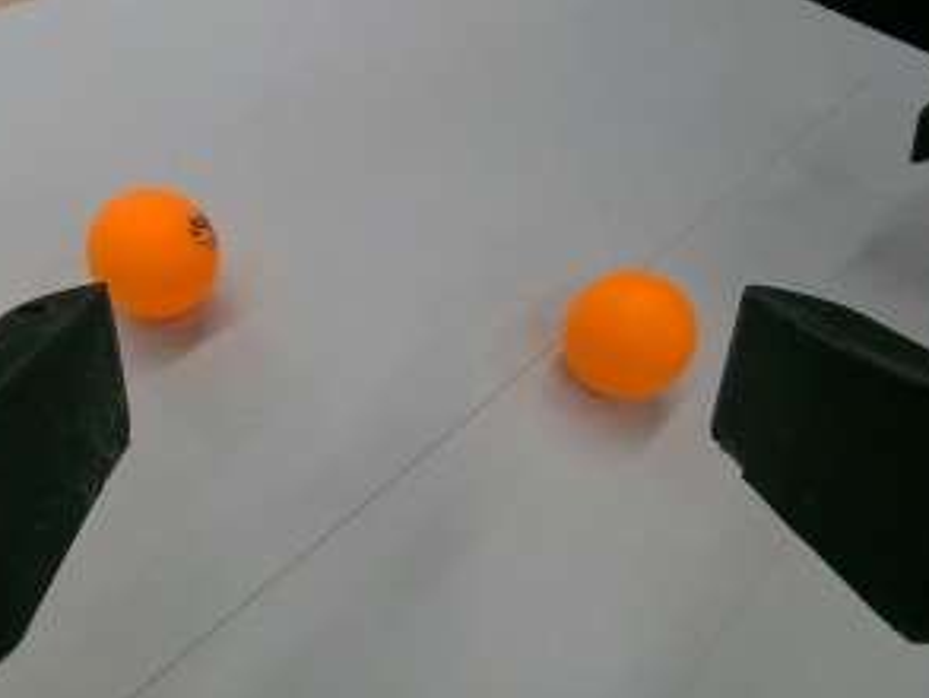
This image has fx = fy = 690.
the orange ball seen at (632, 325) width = 4 cm.
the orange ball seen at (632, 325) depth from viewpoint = 20 cm.
